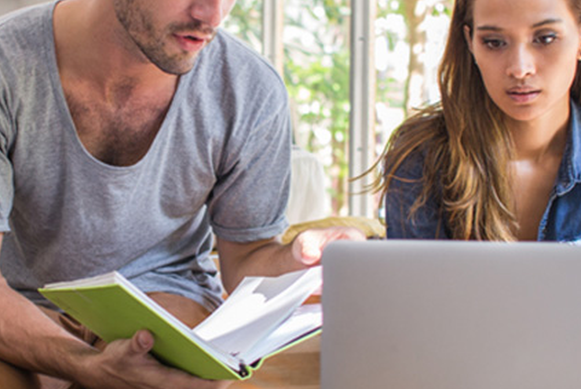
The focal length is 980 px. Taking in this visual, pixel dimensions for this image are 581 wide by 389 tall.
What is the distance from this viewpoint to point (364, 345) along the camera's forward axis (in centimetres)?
82

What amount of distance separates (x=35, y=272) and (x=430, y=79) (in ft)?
3.95

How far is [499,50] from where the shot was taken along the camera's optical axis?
4.89 ft

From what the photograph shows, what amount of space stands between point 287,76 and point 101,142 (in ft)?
4.79

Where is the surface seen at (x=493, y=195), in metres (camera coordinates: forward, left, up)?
(1.54, -0.31, 0.00)

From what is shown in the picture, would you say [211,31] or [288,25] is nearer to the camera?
[211,31]

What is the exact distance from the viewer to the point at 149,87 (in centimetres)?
157

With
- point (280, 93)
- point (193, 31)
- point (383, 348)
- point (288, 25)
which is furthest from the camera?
point (288, 25)

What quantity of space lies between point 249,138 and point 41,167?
1.12ft

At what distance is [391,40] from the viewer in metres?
2.50

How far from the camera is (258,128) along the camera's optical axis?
1.63 meters

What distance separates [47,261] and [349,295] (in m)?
0.87

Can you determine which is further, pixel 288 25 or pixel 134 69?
pixel 288 25

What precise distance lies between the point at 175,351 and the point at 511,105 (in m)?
0.68

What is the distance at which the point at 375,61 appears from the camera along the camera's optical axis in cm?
252

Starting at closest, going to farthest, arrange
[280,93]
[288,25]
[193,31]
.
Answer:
[193,31]
[280,93]
[288,25]

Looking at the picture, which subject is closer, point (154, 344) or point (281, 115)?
point (154, 344)

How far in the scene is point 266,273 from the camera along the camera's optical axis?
1.57 m

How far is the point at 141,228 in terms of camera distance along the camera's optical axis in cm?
159

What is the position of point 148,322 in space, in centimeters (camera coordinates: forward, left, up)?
(104, 15, -14)

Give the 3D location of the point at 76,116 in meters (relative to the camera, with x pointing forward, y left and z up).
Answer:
(1.55, 0.34, 0.12)

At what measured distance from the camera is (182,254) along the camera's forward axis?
168cm

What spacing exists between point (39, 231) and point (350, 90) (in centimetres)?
119
